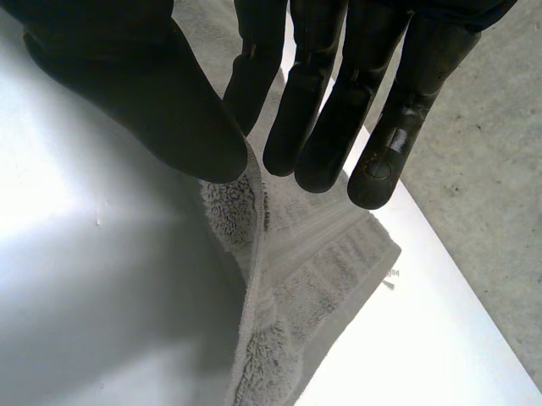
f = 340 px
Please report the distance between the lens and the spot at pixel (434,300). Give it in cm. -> Approx. 52.8 centimeters
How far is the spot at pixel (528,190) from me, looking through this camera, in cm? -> Approx. 55.9 centimeters
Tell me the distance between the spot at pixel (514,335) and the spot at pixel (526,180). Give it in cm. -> Approx. 27.6 centimeters
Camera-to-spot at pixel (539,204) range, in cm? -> Approx. 55.1 centimeters
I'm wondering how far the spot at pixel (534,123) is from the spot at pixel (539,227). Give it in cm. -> Approx. 17.4 centimeters
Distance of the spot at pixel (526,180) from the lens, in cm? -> Approx. 56.0 centimeters
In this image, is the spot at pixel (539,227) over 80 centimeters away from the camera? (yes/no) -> No
